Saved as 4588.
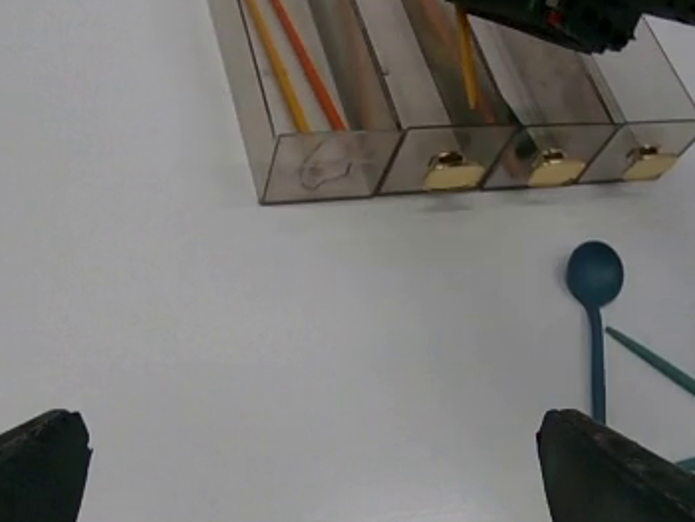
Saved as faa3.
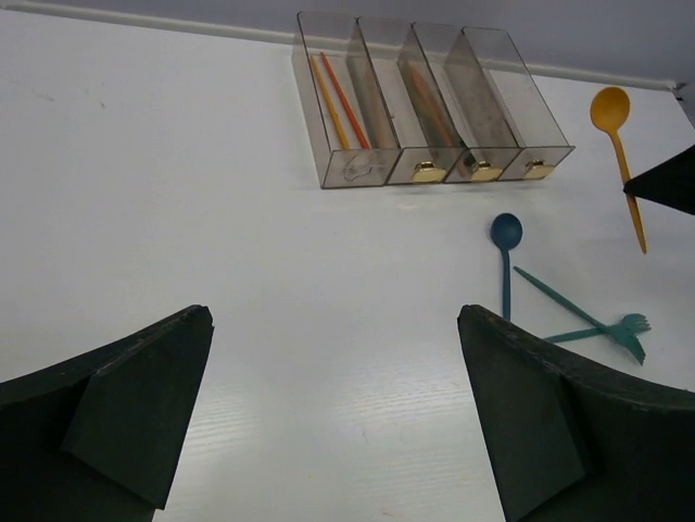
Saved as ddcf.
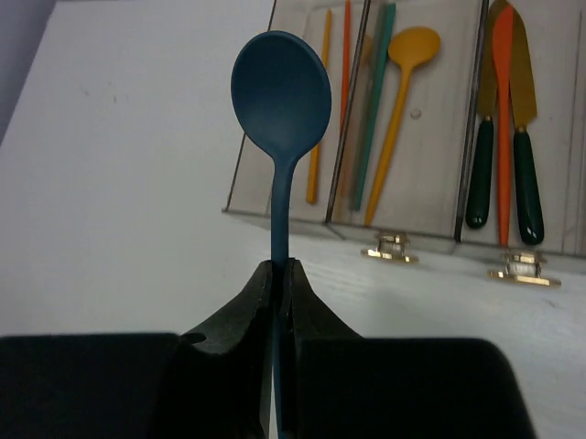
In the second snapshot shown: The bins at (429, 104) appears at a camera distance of 56.6 cm.
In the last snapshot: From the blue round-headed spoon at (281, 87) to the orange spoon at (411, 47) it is 21.6 cm.
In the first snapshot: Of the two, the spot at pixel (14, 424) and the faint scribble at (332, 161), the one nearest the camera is the spot at pixel (14, 424).
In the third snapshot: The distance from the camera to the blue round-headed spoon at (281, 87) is 12.9 cm.
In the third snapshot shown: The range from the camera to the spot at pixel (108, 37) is 45.2 cm.
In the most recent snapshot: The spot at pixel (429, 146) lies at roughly 28.3 cm from the camera.
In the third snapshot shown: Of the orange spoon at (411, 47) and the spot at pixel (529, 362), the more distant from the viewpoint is the orange spoon at (411, 47).
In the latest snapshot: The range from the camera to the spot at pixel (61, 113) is 44.8 cm.
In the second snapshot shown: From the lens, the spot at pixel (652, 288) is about 53.0 cm away.
